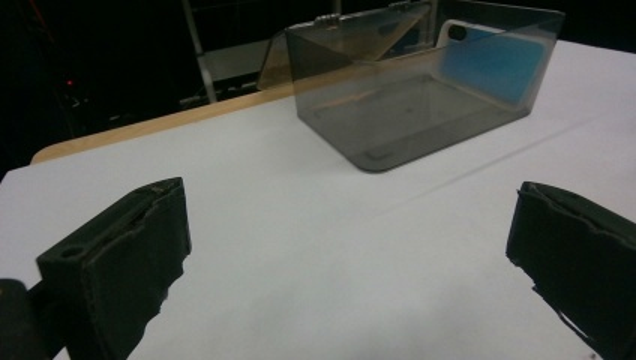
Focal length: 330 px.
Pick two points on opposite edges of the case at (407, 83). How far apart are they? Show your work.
Real span ≈ 25.5 cm
Opposite edges: (296, 103), (548, 59)
Span in the image = √((548 − 296)² + (103 − 59)²) = 256 px
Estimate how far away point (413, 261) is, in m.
0.211
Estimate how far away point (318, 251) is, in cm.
22.6
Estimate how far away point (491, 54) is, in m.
0.275
